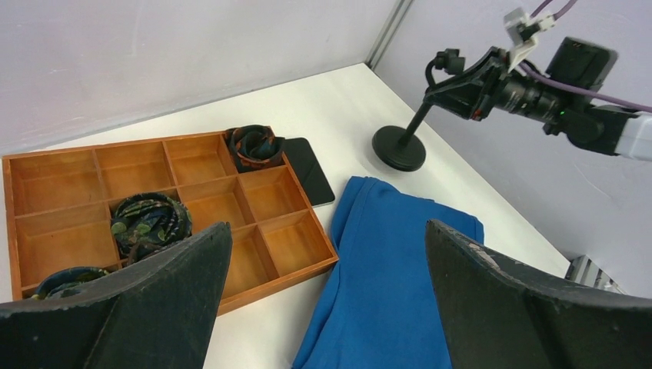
Question: Relative to the gripper, how far over to the left or right is the blue cloth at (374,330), in centimetres?
Answer: Right 6.0 cm

Question: Robot self-check: advance 10 cm in gripper direction; still short of the blue cloth? Return a boolean.
Answer: False

